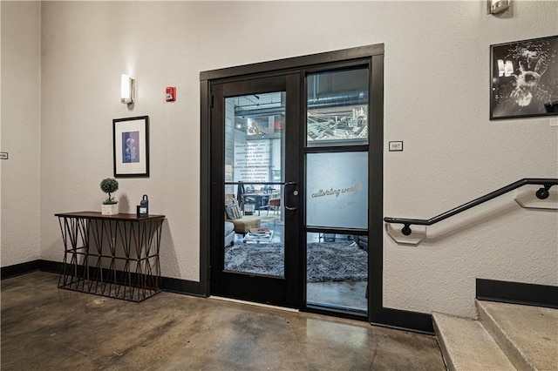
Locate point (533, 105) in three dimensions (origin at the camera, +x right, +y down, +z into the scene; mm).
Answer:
(1837, -577, 1958)

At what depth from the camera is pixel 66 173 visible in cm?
378

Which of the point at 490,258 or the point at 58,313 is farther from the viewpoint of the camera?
the point at 58,313

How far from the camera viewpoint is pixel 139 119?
3285 mm

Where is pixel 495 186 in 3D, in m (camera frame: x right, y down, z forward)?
(1.64, 0.01, 2.05)

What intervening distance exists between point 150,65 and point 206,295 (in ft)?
9.03

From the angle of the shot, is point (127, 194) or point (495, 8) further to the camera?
point (127, 194)

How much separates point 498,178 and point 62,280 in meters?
4.83

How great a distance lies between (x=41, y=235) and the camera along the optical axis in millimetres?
3951

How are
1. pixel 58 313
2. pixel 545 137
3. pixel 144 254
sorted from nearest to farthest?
pixel 545 137 < pixel 58 313 < pixel 144 254

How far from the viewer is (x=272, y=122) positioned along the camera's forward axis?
2766 mm

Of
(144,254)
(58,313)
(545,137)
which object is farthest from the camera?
(144,254)

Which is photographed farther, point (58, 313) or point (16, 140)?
point (16, 140)

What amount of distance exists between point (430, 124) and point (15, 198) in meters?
5.11

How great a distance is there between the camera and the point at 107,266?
11.4 ft

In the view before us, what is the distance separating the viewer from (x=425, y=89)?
7.29 ft

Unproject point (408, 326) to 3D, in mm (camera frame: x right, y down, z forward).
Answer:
(1063, 1156, 2225)

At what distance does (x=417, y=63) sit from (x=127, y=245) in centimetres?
365

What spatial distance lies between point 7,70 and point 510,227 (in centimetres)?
589

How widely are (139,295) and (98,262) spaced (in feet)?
2.76

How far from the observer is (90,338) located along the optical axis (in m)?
2.10

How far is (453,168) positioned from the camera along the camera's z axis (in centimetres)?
215

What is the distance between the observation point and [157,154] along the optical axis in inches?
126
